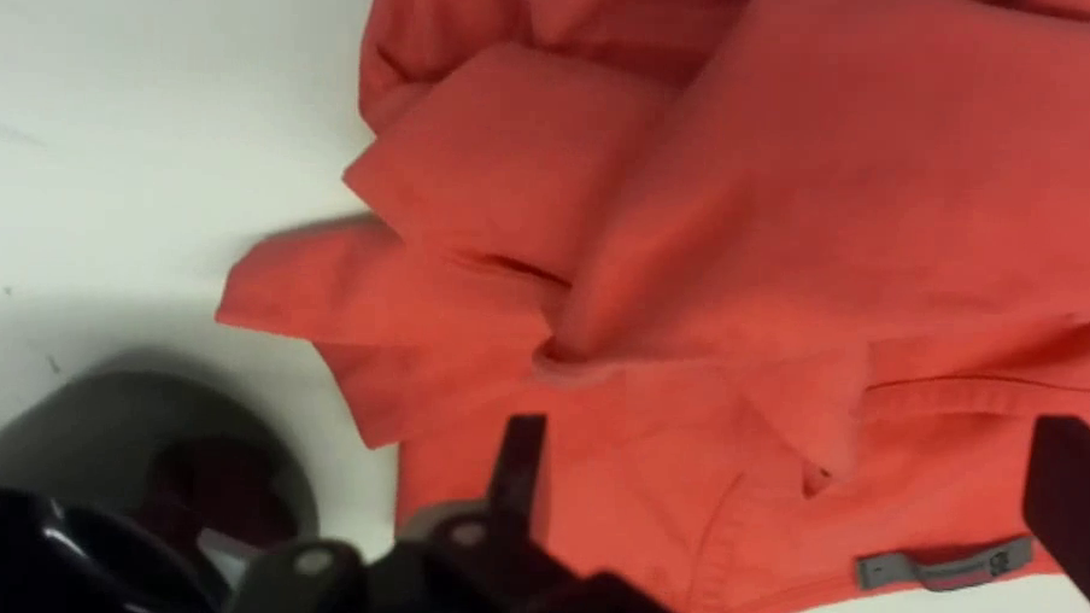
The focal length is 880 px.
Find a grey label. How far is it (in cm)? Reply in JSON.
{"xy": [944, 573], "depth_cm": 33.6}
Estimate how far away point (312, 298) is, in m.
0.273
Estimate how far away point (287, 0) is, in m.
0.262
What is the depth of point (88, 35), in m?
0.264
